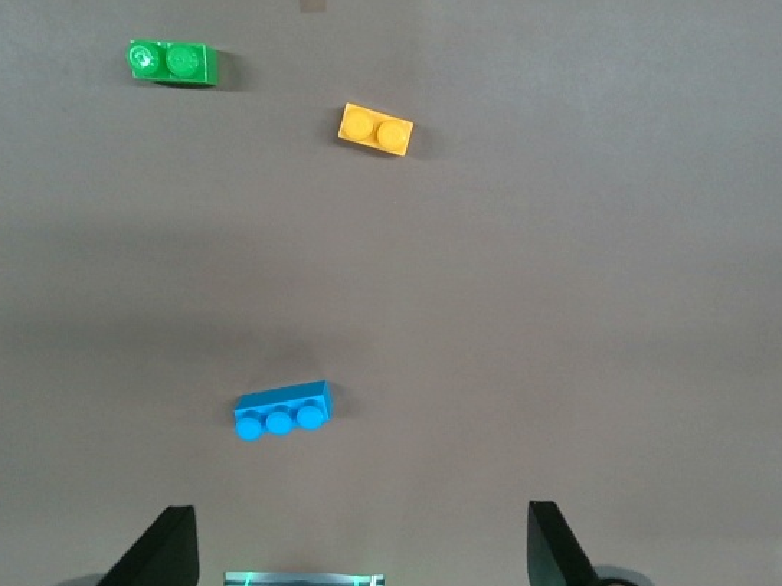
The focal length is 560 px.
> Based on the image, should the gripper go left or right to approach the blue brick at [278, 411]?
Left.
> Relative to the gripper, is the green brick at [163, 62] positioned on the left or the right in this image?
Left.
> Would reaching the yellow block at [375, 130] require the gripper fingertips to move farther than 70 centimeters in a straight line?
No.
